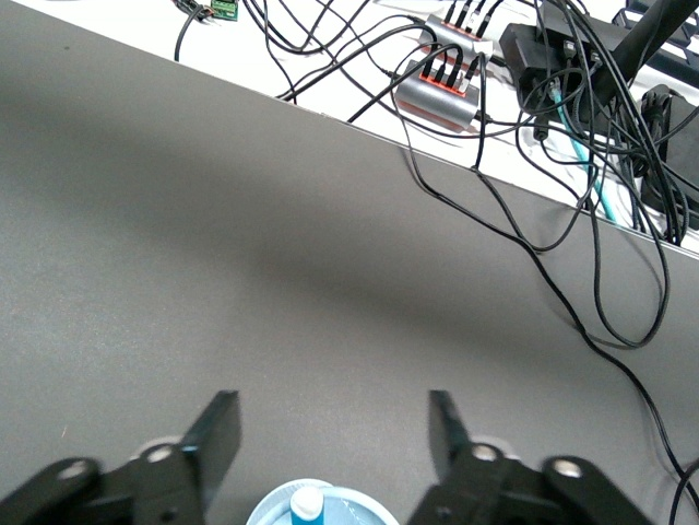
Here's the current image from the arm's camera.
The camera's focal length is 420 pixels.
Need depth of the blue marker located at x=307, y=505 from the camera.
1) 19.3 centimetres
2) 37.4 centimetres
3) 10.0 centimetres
1
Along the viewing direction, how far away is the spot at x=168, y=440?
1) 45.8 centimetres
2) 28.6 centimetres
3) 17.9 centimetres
2
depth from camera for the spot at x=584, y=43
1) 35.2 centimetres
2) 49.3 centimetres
2
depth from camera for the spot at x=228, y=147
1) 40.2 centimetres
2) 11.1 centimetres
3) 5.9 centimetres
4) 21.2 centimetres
1
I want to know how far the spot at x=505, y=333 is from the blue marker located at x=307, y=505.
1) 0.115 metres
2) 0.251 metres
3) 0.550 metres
2
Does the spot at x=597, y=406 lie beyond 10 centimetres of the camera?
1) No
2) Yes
2
